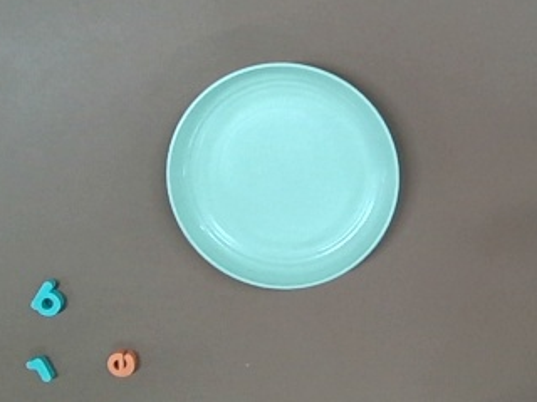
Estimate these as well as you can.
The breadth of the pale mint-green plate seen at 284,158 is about 19.9 centimeters.
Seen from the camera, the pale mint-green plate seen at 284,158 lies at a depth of 57.1 centimeters.
